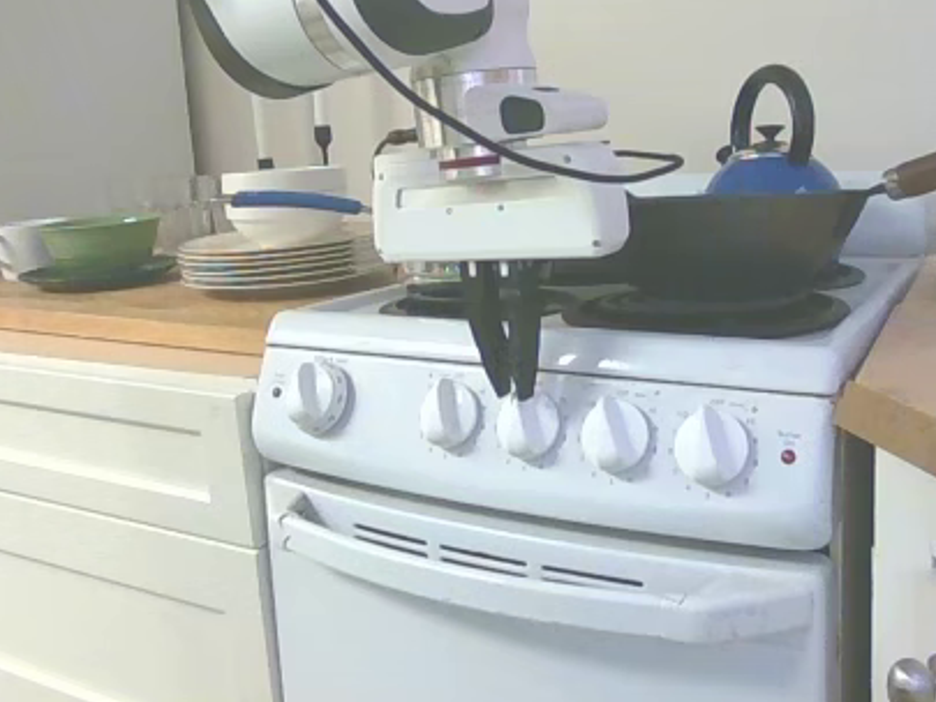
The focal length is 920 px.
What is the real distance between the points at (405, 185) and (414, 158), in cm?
2.3
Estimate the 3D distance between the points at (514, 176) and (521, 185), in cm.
0.8
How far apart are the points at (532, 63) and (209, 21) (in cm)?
20.3
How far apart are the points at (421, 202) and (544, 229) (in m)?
0.108
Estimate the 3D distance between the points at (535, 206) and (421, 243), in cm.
10.4
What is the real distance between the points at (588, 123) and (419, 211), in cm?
14.7
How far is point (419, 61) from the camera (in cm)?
53.7
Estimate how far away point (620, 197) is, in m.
0.586
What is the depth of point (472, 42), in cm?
55.9
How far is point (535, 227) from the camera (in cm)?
59.5
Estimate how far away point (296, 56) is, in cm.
54.4
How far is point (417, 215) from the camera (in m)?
0.651
